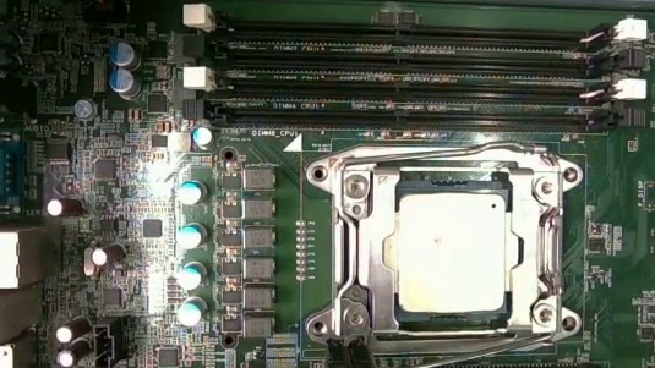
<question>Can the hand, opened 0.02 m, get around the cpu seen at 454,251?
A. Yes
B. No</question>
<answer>B.</answer>
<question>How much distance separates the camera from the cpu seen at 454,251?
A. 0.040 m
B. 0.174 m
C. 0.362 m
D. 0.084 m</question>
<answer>B.</answer>
